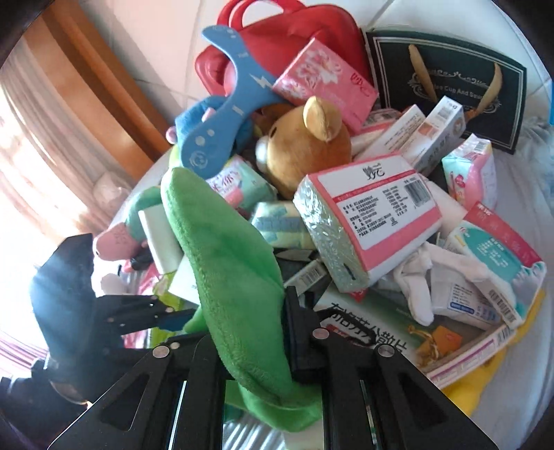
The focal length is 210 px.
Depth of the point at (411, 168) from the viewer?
15.7 centimeters
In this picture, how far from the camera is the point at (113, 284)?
30.8 centimeters
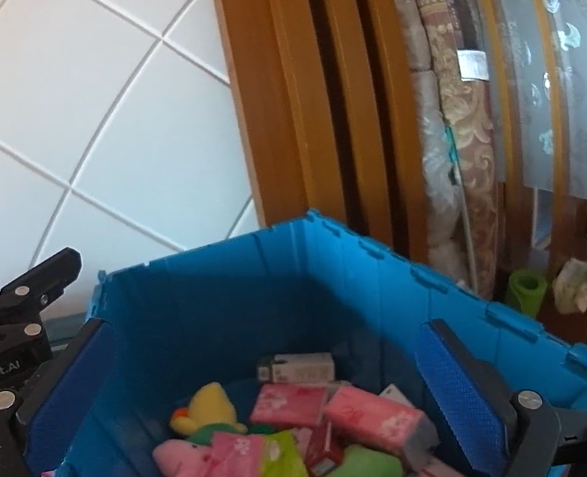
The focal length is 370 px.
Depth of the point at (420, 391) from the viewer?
40.8 centimeters
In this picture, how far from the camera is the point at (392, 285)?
43.9 centimeters
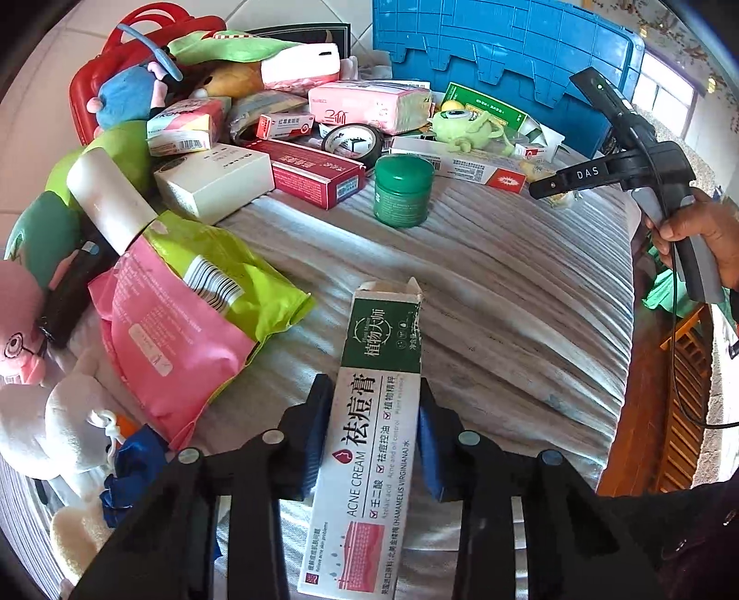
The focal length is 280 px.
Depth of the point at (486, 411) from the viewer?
11.5 centimeters
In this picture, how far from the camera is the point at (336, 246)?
17.1 centimeters
